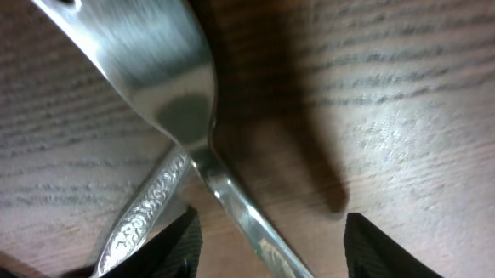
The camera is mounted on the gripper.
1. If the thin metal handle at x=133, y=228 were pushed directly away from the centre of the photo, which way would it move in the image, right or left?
left
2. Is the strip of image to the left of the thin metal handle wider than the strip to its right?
no
